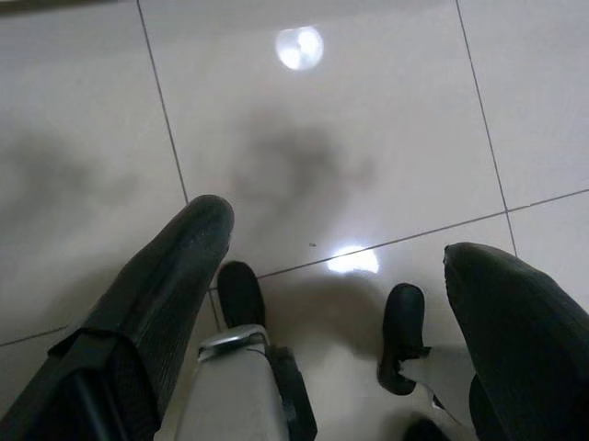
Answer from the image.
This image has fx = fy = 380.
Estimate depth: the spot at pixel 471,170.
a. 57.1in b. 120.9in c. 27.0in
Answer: c. 27.0in
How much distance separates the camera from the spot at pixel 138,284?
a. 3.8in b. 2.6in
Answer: b. 2.6in
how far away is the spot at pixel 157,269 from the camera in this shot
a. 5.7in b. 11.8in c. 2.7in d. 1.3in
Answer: c. 2.7in
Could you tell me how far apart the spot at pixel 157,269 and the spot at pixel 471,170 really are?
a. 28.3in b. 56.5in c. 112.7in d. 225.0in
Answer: a. 28.3in
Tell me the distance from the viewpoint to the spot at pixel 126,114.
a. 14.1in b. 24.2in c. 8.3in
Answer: b. 24.2in
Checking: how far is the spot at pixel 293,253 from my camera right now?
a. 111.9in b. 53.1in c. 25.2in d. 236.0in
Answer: c. 25.2in
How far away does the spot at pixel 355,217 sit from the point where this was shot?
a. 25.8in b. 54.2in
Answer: a. 25.8in
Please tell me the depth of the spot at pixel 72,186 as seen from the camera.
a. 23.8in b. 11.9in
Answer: a. 23.8in
